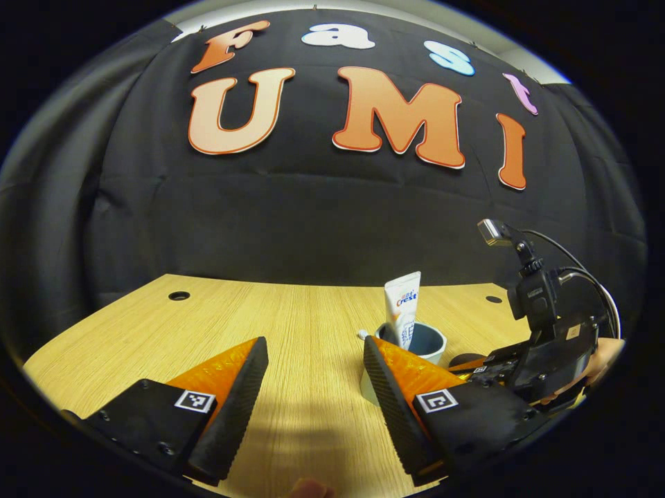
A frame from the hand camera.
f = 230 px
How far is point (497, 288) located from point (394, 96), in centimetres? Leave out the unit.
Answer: 74.6
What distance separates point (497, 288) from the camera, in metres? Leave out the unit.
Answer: 0.598
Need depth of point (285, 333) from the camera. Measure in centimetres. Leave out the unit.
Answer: 35.0
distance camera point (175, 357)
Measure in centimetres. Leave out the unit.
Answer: 22.6
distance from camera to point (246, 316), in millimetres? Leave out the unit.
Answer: 395
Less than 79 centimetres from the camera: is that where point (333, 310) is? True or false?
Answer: True.
